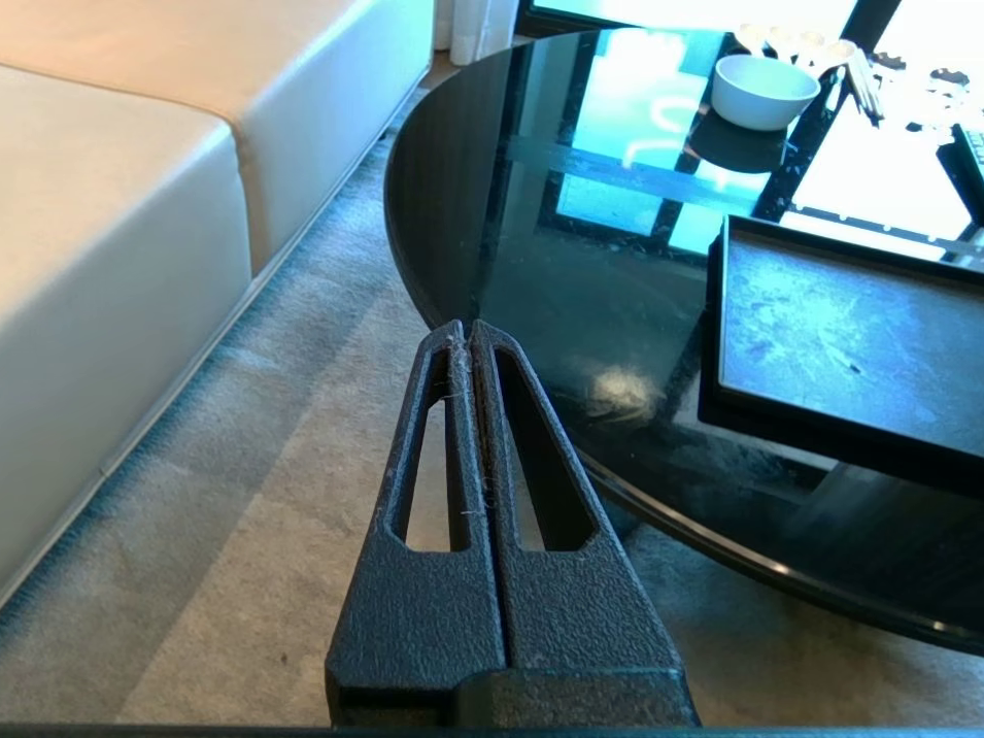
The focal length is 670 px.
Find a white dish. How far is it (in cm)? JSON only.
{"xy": [764, 89], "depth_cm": 85.9}
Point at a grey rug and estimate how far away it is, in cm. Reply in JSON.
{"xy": [168, 619], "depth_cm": 82.2}
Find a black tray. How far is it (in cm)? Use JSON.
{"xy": [887, 357], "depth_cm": 54.5}
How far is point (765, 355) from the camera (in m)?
0.54
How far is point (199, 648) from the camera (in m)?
0.80
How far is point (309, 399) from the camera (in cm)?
107.1
